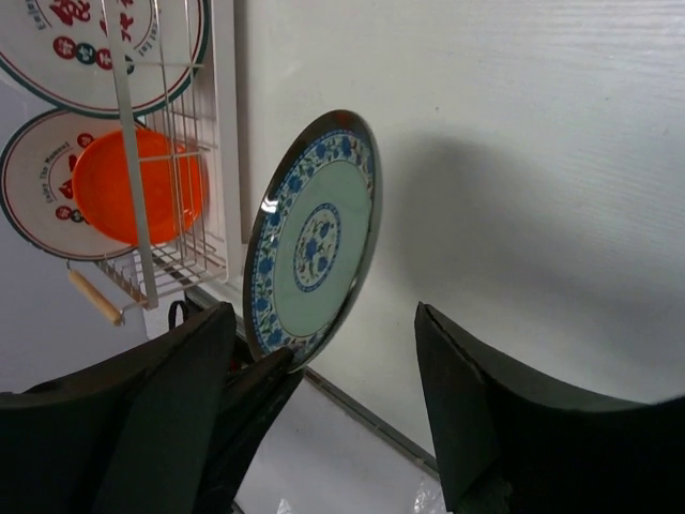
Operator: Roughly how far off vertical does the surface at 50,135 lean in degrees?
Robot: 6
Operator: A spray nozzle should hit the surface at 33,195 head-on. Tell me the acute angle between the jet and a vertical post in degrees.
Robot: 73
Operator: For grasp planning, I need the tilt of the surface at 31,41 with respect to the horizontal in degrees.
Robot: 89
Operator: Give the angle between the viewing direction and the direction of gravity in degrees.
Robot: 46
